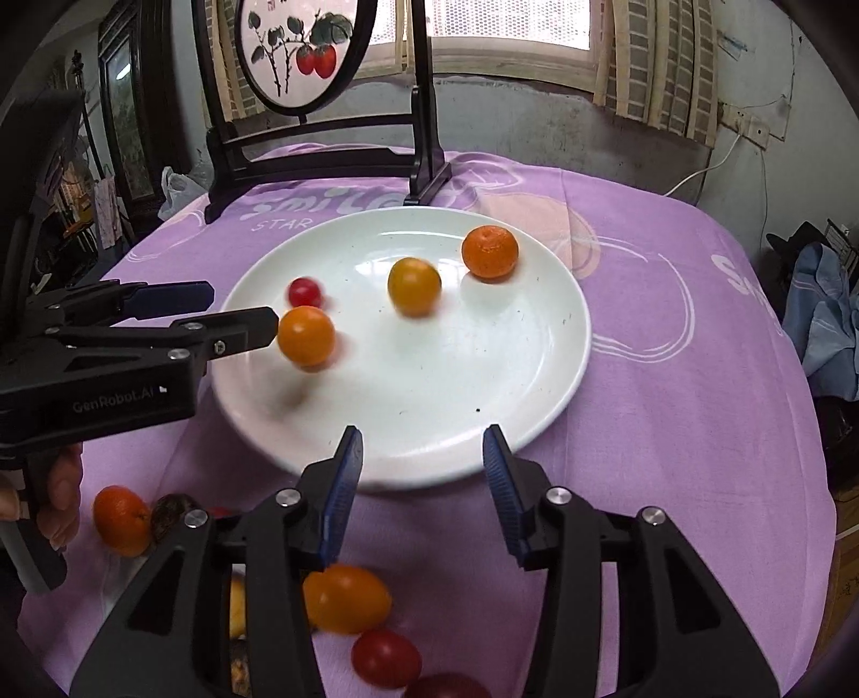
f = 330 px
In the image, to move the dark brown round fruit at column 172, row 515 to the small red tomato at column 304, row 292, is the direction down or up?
up

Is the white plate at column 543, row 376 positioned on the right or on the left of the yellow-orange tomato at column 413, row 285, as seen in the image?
right

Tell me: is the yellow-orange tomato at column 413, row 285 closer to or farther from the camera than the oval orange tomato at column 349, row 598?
farther

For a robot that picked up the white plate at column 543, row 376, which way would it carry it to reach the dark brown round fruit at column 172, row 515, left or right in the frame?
left

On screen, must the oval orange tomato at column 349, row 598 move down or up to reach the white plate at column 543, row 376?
up

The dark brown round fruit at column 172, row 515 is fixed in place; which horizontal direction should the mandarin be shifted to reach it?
left

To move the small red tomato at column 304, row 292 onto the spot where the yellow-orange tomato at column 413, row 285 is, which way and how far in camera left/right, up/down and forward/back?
3 inches to the right / 0 inches up / 0 inches back

